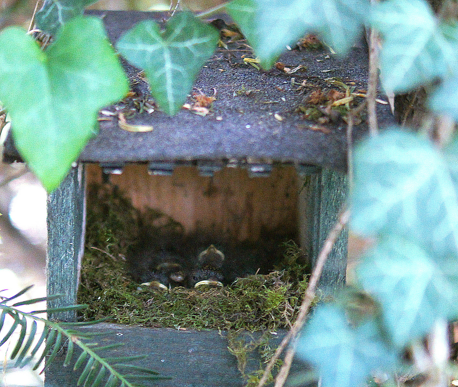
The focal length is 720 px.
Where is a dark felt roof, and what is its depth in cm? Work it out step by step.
Pixel: (236, 113)
Endpoints: (8, 151), (387, 107)
Span in pixels = √((387 - 8)² + (151 - 107)²) = 382 px
Actual span ≈ 17.5 cm
Distance = focal length · actual span / span in pixels = 720 · 17.5 / 382 = 33.0 cm
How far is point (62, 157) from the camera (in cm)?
27.6
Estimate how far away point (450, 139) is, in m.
0.283
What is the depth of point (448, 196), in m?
0.273
